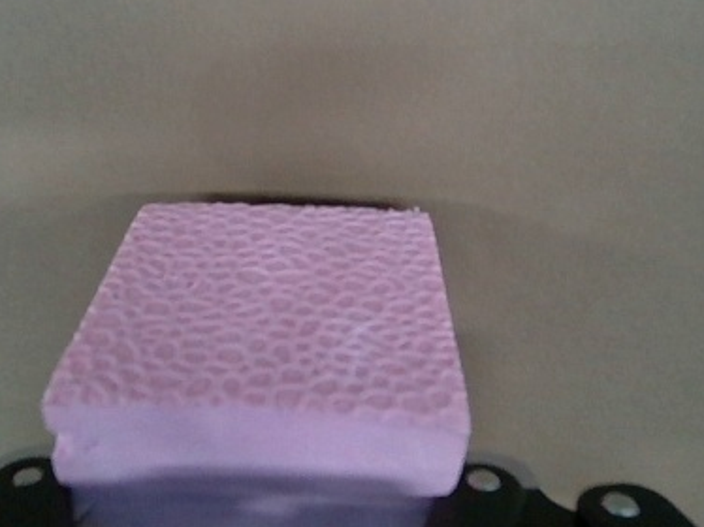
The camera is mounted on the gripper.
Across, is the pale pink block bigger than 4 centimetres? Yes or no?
Yes.
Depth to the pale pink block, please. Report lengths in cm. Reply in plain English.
That's 11.2 centimetres.
